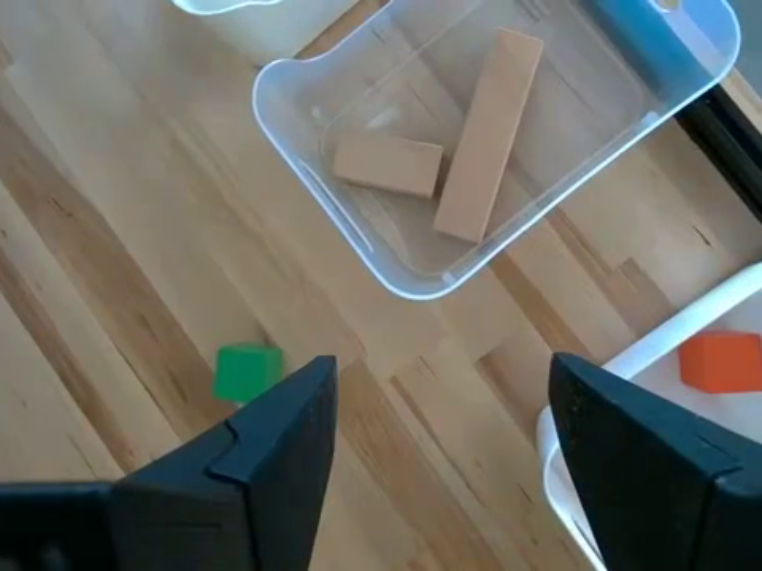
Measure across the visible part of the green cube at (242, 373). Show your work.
Actual size: about 3.7 cm
Edges: (216, 373), (281, 373)
Apparent size = 281 - 216 = 65 px
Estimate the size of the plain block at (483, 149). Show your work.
Actual size: about 12.2 cm
Edges: (456, 237), (520, 34)
Apparent size = sqrt((520 - 456)^2 + (237 - 34)^2) = 213 px
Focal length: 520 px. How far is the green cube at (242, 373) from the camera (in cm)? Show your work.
Depth = focal length * actual size / apparent size = 520 * 3.7 / 65 = 29.6 cm
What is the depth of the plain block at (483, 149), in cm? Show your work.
Depth = focal length * actual size / apparent size = 520 * 12.2 / 213 = 29.8 cm
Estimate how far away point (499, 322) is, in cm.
31.1
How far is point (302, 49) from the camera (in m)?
0.33
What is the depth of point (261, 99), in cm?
24.9
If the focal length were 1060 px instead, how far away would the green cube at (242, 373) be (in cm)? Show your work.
Depth = focal length * actual size / apparent size = 1060 * 3.7 / 65 = 60.3 cm
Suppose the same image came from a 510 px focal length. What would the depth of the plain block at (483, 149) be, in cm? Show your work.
Depth = focal length * actual size / apparent size = 510 * 12.2 / 213 = 29.2 cm
